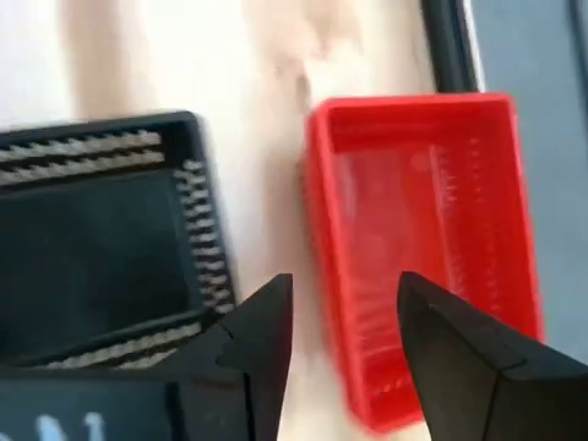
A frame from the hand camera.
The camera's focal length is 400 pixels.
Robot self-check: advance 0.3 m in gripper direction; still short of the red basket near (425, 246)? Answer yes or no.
No.
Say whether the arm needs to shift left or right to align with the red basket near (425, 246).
Right.
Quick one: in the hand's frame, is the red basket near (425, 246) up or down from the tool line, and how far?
Down 0.055 m.
